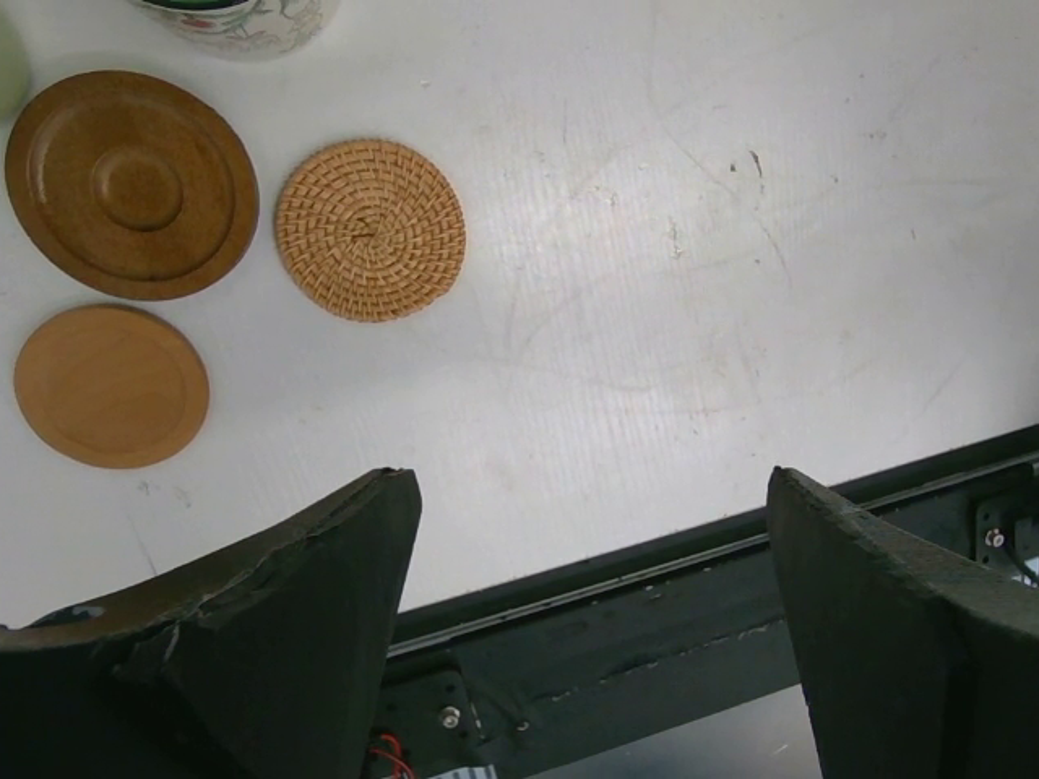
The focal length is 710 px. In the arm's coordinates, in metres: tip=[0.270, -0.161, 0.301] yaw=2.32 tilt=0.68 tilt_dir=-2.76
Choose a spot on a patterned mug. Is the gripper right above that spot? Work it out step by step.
Patterned mug: pixel (229, 39)
Where the gripper would land: (461, 313)
Error right in the picture ~ -0.102 m
Error up in the picture ~ 0.134 m
Picture right, in the arm's axes = (cos(yaw), sin(yaw)) = (cos(2.32), sin(2.32)) = (-0.681, 0.732)
Picture up, in the arm's axes = (-sin(yaw), cos(yaw)) = (-0.732, -0.681)
Move = error right * picture right + error up * picture up = -0.102 * (-0.681, 0.732) + 0.134 * (-0.732, -0.681) = (-0.029, -0.166) m
Target = tip + move = (0.270, -0.161) + (-0.029, -0.166) = (0.241, -0.327) m
Distance to move = sqrt((-0.029)**2 + (-0.166)**2) = 0.169 m
Lined up (within 0.02 m)? 0.169 >= 0.02, so no
